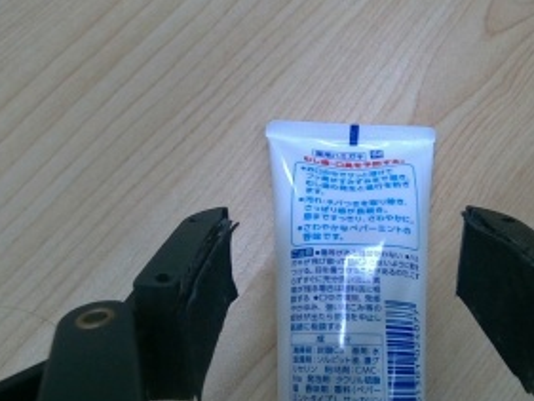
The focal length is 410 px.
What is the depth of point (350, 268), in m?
0.123
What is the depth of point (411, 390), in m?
0.112
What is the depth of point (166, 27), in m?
0.170
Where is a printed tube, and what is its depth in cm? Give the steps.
Position in the image: (352, 270)
Edges: (278, 280), (424, 280)
Size in the image = 424 - 278 = 146 px
True size ~ 4.5 cm
Depth = focal length * true size / size in the image = 410 * 4.5 / 146 = 12.6 cm
